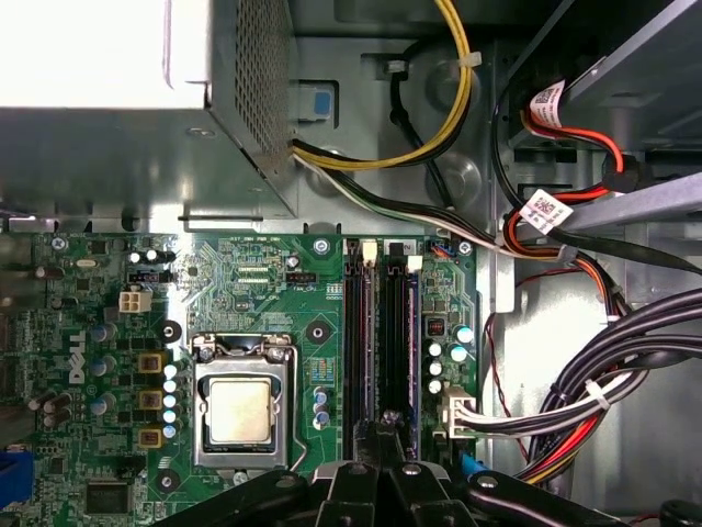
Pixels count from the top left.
Which one is more distant from the lens: point (24, 145) or point (31, 489)? It would be point (31, 489).
Does point (238, 34) appear closer to the camera than the processor socket seen at (238, 407) in this picture? (yes/no) Yes
Report the depth value at point (143, 413). About 21.7cm.
Which is farther out, the green motherboard seen at (273, 286) or point (230, 99)? The green motherboard seen at (273, 286) is the farther one.
Camera distance of point (579, 502)? The depth is 23.8cm.
What depth does the camera see point (371, 115) at? I'd say 23.4cm.
The processor socket seen at (238, 407) and point (230, 99): distance? About 16.1cm.
